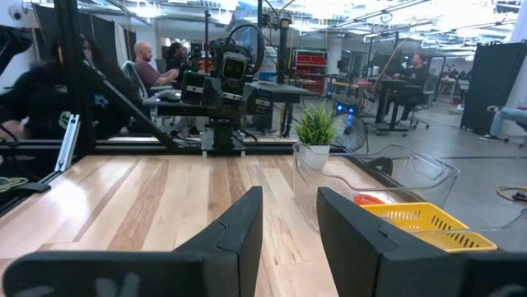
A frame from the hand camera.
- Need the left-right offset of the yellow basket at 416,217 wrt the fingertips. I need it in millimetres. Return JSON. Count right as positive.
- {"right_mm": 224}
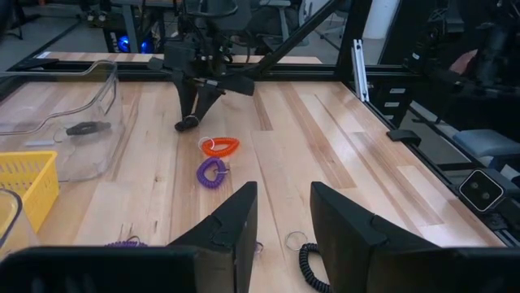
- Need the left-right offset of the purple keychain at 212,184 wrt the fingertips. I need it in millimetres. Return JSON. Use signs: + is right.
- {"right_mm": -79}
